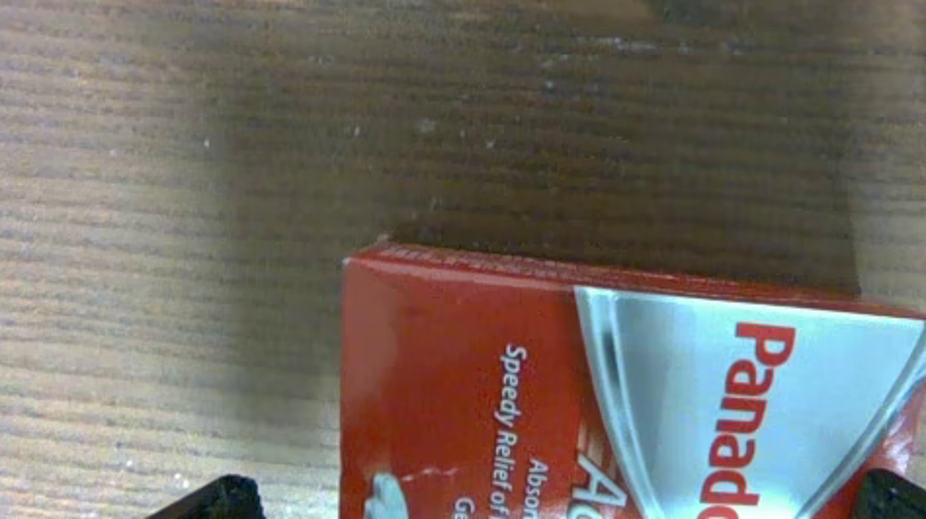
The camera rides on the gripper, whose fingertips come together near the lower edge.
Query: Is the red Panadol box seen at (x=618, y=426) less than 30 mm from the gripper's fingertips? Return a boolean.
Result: True
